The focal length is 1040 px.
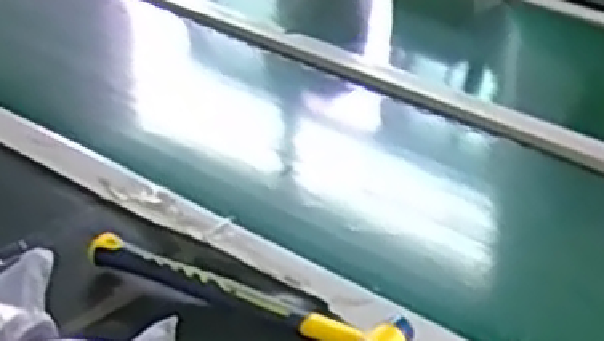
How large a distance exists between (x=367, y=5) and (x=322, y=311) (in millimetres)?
1703

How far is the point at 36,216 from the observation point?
0.868 metres

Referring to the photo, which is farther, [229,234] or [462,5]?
[462,5]

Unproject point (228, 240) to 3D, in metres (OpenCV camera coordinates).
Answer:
(-0.056, 0.054, 0.839)

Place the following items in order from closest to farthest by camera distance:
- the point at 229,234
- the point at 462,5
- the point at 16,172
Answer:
1. the point at 229,234
2. the point at 16,172
3. the point at 462,5

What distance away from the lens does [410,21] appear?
1.504m

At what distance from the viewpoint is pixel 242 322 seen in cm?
72.4

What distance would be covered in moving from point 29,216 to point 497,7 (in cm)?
88.9

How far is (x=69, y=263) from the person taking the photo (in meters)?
0.805

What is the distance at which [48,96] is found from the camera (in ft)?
4.603

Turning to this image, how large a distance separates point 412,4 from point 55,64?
0.485 m

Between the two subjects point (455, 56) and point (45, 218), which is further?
point (455, 56)

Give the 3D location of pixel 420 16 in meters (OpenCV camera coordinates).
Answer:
(0.171, -0.223, 1.498)

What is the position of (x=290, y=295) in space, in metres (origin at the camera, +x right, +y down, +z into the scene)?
(-0.007, 0.088, 0.760)

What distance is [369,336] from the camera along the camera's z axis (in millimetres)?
693

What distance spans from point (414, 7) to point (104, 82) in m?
0.435

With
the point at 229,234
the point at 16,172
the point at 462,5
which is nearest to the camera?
the point at 229,234

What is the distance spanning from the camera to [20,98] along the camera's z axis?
1.407m

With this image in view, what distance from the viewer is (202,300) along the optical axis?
2.454 feet

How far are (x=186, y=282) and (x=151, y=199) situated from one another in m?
0.147

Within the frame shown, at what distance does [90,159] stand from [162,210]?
0.330 feet

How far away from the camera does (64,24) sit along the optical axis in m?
1.359
